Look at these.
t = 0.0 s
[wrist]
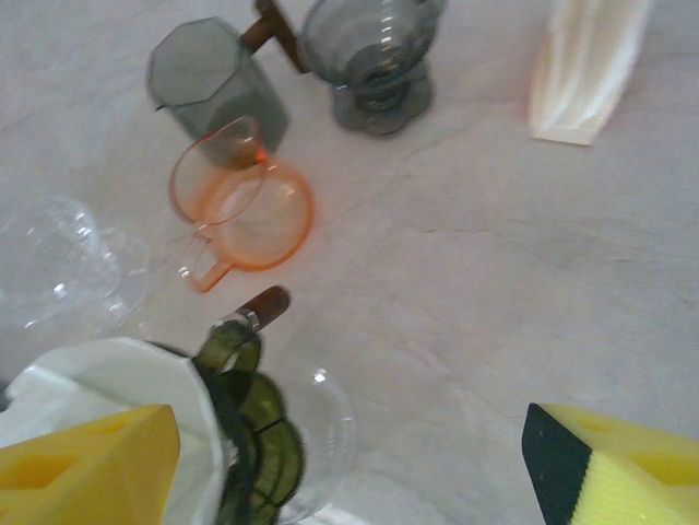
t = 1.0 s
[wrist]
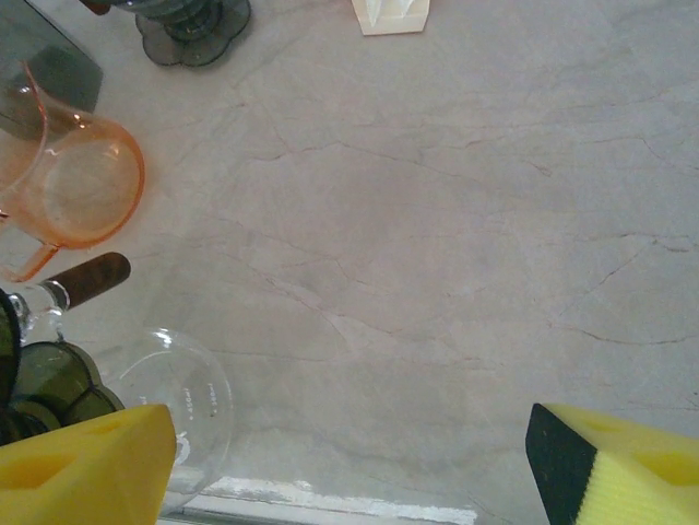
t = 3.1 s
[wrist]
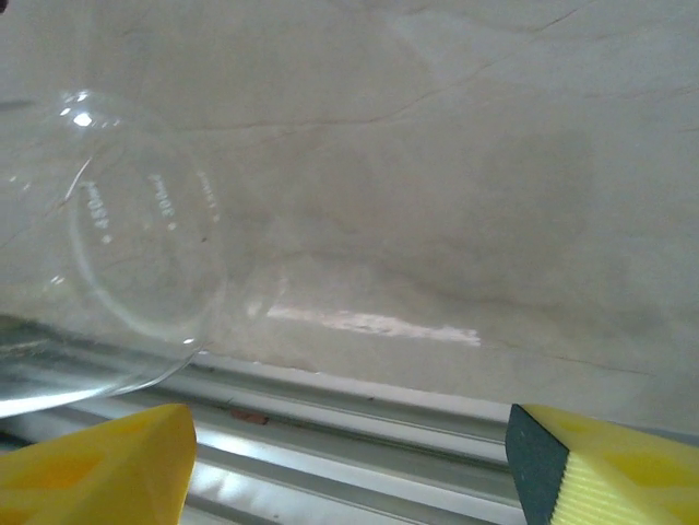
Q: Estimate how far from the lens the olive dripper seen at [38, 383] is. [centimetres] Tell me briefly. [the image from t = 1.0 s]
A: I'd estimate 18.3cm.
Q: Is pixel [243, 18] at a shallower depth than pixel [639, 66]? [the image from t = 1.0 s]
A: No.
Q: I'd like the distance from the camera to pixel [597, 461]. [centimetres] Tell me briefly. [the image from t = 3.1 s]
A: 6.5cm from the camera.
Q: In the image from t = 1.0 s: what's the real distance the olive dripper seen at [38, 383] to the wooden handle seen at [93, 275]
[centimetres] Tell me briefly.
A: Approximately 8.4cm.
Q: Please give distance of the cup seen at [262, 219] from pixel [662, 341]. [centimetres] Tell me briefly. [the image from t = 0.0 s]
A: About 32.4cm.
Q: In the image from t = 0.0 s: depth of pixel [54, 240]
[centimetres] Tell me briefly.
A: I'd estimate 43.8cm.
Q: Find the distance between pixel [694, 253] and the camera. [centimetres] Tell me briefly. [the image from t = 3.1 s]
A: 11.2cm, roughly.
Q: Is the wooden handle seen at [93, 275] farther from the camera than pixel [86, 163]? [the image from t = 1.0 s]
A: No.
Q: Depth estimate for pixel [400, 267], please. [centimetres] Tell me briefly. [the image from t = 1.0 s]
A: 28.8cm.
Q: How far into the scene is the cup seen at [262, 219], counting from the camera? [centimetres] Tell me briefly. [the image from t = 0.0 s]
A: It's about 39.0cm away.
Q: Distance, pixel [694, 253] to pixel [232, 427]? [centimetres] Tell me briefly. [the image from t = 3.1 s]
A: Straight line: 17.5cm.
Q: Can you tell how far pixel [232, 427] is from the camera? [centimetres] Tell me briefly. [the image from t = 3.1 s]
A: About 18.6cm from the camera.
